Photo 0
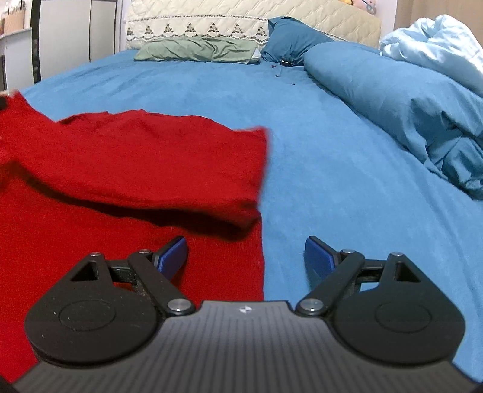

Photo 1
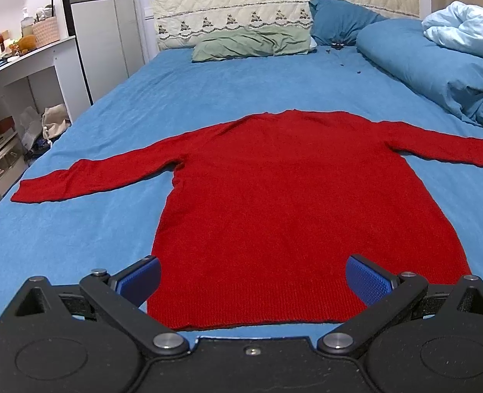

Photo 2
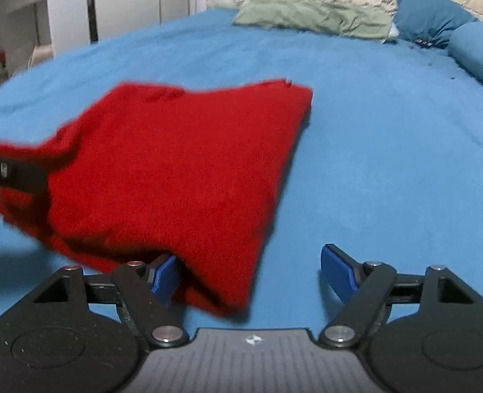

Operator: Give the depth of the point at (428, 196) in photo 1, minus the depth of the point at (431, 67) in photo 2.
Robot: -0.227 metres
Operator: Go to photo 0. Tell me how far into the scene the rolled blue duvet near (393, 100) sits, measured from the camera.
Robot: 0.317 metres
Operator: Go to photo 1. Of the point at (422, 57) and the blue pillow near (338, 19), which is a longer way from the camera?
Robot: The blue pillow near (338, 19)
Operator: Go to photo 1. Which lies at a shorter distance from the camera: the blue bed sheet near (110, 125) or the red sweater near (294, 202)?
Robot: The red sweater
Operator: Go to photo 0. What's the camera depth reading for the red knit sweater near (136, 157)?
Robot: 0.199 metres
